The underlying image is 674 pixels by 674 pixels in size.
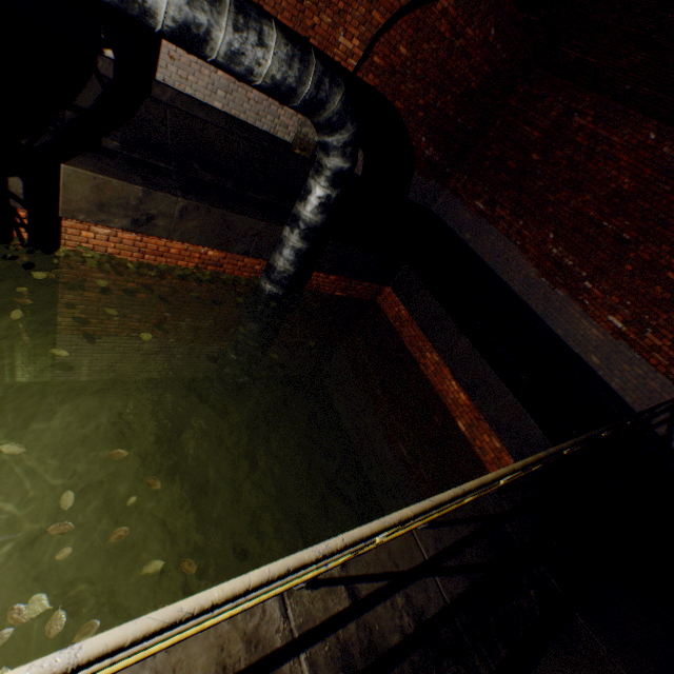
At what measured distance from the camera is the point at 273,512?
7.40 m

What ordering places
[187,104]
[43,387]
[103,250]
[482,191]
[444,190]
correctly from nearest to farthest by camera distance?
[103,250] < [187,104] < [43,387] < [482,191] < [444,190]

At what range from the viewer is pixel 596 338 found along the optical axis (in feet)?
22.1

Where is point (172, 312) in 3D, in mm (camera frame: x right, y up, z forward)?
(-3009, 452, 6152)

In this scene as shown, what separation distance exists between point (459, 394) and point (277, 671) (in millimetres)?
5484

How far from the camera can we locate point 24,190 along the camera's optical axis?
3.89m

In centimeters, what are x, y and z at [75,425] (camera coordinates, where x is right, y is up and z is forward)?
(-493, -168, 635)

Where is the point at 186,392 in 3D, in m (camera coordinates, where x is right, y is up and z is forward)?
(-3.44, -1.27, 7.73)

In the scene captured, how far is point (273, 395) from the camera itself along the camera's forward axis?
9047mm

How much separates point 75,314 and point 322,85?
5.01 m

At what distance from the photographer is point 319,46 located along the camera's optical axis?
5.90 m

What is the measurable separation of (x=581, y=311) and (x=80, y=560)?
1016 centimetres

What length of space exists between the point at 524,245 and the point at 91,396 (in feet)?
32.4

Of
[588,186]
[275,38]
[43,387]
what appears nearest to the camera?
[275,38]

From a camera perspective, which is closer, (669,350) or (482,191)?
(669,350)

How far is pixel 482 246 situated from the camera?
869cm

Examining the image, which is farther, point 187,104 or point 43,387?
point 43,387

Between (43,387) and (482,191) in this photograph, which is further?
(482,191)

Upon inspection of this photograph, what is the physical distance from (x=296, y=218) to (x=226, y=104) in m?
2.67

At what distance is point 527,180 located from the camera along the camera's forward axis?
792 cm

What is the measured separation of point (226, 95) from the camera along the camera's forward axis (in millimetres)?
5898

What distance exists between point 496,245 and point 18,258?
907 cm

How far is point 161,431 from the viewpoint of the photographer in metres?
7.16
